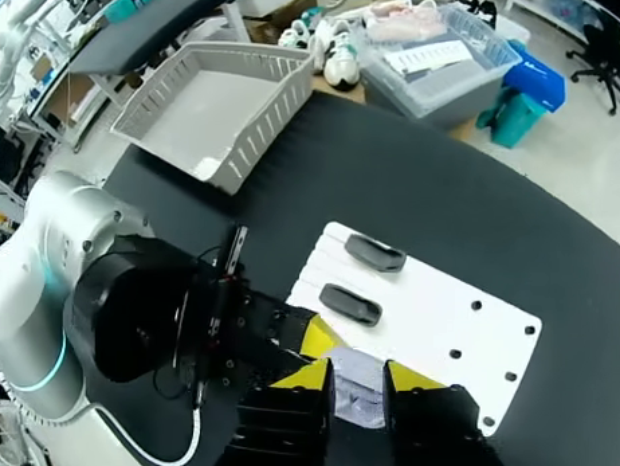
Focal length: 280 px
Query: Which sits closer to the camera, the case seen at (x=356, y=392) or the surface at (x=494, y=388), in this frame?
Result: case seen at (x=356, y=392)
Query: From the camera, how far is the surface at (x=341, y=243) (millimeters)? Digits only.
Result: 330
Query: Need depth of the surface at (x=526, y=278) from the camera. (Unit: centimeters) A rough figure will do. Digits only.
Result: 27
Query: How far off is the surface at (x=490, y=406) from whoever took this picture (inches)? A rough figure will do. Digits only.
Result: 9
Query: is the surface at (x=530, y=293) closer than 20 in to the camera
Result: yes
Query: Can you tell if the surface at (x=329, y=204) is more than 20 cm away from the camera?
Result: yes
